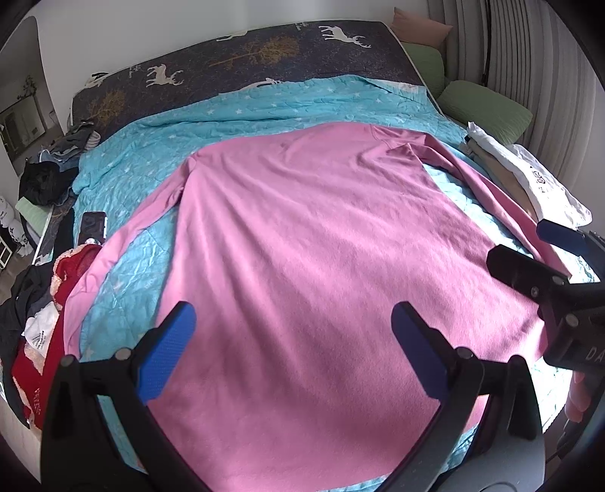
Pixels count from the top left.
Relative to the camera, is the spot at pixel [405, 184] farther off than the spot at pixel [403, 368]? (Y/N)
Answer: Y
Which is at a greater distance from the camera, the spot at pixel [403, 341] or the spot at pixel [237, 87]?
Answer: spot at pixel [237, 87]
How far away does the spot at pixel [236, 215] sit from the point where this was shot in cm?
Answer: 27.3
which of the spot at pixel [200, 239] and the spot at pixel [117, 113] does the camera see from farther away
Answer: spot at pixel [117, 113]
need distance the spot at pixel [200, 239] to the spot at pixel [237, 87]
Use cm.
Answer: 82.8
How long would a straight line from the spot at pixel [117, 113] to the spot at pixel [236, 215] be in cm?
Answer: 108.5
